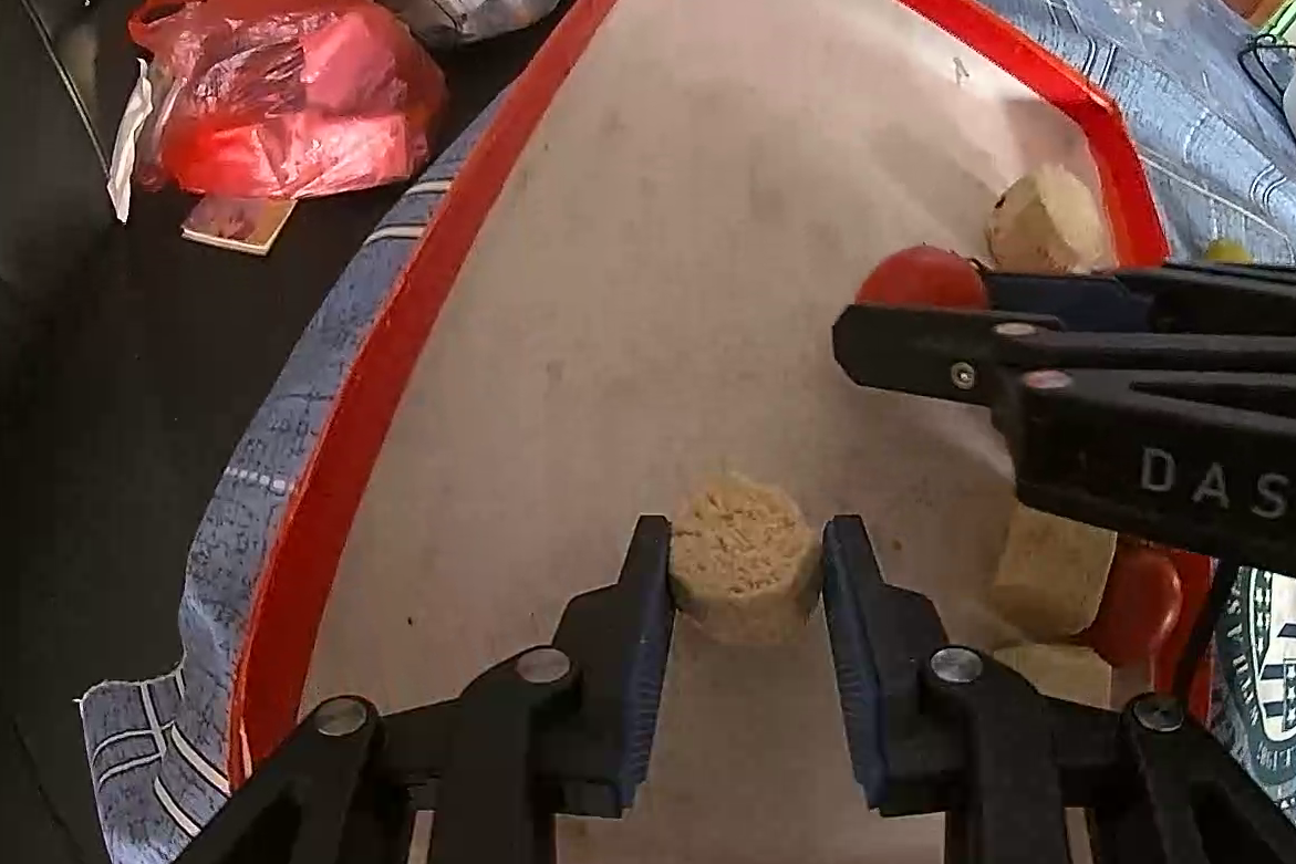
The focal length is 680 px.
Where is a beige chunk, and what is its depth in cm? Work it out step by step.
Pixel: (740, 541)
Edge pixels: (744, 478), (744, 644)
Size in pixels = 644 - 478 = 166 px
True size ≈ 2.9 cm
Distance from the camera = focal length × true size / size in pixels = 680 × 2.9 / 166 = 11.9 cm
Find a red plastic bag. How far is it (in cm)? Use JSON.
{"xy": [298, 92], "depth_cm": 42.2}
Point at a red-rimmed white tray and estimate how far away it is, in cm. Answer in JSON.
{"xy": [766, 106], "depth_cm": 19.8}
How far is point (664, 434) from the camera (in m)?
0.144
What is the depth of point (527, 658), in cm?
7.7
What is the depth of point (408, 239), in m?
0.156
